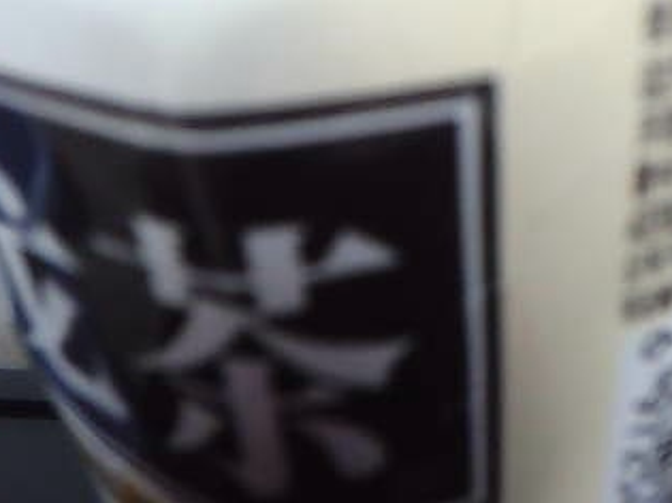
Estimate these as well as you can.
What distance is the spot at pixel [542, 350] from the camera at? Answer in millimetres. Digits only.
57
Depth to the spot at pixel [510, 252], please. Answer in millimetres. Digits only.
53
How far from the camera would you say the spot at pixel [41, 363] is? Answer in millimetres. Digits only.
65
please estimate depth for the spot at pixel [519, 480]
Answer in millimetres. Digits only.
62
